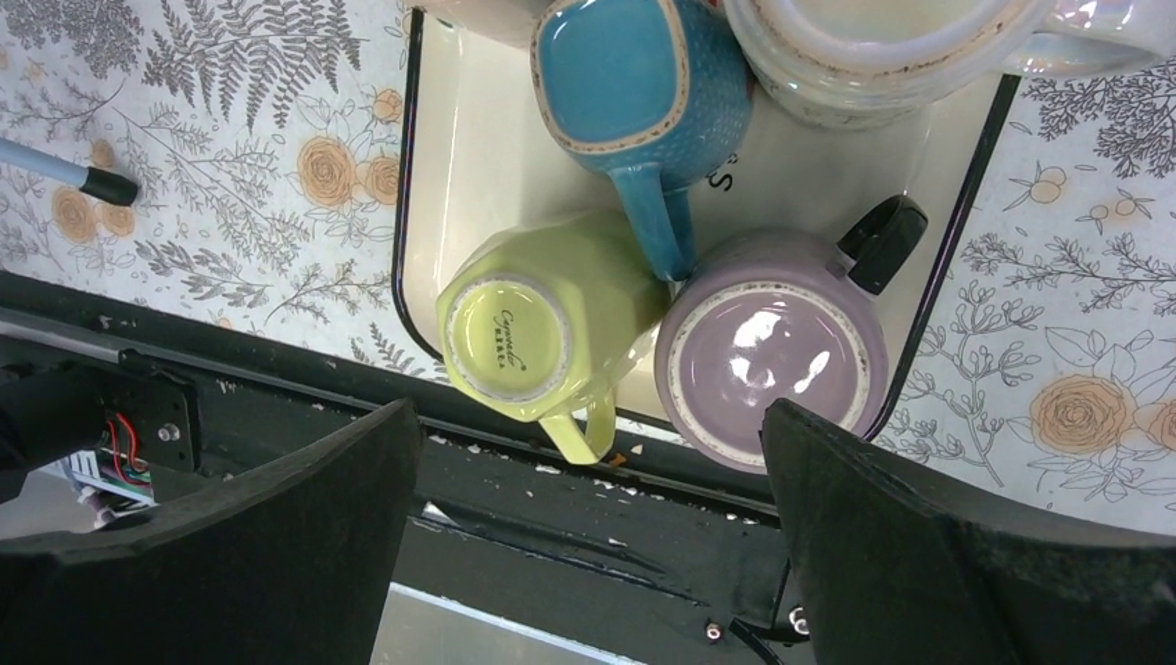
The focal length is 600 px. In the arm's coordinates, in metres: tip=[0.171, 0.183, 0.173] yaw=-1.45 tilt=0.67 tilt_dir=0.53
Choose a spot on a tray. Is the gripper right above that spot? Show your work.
Tray: pixel (806, 176)
Going straight down, the gripper lands at: (657, 331)
Offset right in the image ~ 0.051 m
Offset up in the image ~ 0.055 m
Image right, in the arm's axes = (cos(yaw), sin(yaw)) = (cos(-1.45), sin(-1.45)) = (0.121, -0.993)
Image up, in the arm's axes = (-sin(yaw), cos(yaw)) = (0.993, 0.121)
Move = offset right * image right + offset up * image up = 0.051 * (0.121, -0.993) + 0.055 * (0.993, 0.121) = (0.061, -0.044) m
New position = tip + move = (0.171, 0.183) + (0.061, -0.044) = (0.232, 0.139) m
Distance to move = sqrt(0.061**2 + (-0.044)**2) = 0.075 m
Lined up (within 0.02 m)? 0.075 >= 0.02, so no
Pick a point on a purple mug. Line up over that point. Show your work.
Purple mug: pixel (770, 335)
Going straight down, the gripper lands at: (657, 331)
Offset right in the image ~ 0.040 m
Offset up in the image ~ 0.001 m
Image right, in the arm's axes = (cos(yaw), sin(yaw)) = (cos(-1.45), sin(-1.45)) = (0.121, -0.993)
Image up, in the arm's axes = (-sin(yaw), cos(yaw)) = (0.993, 0.121)
Move = offset right * image right + offset up * image up = 0.040 * (0.121, -0.993) + 0.001 * (0.993, 0.121) = (0.006, -0.040) m
New position = tip + move = (0.171, 0.183) + (0.006, -0.040) = (0.177, 0.143) m
Distance to move = sqrt(0.006**2 + (-0.040)**2) = 0.040 m
Lined up before moving (within 0.02 m)? 0.040 >= 0.02, so no
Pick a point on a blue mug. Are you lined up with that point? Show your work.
Blue mug: pixel (642, 76)
Going straight down, the gripper lands at: (657, 331)
Offset right in the image ~ -0.002 m
Offset up in the image ~ 0.086 m
Image right, in the arm's axes = (cos(yaw), sin(yaw)) = (cos(-1.45), sin(-1.45)) = (0.121, -0.993)
Image up, in the arm's axes = (-sin(yaw), cos(yaw)) = (0.993, 0.121)
Move = offset right * image right + offset up * image up = -0.002 * (0.121, -0.993) + 0.086 * (0.993, 0.121) = (0.085, 0.012) m
New position = tip + move = (0.171, 0.183) + (0.085, 0.012) = (0.256, 0.195) m
Distance to move = sqrt(0.085**2 + 0.012**2) = 0.086 m
Lined up (within 0.02 m)? 0.086 >= 0.02, so no
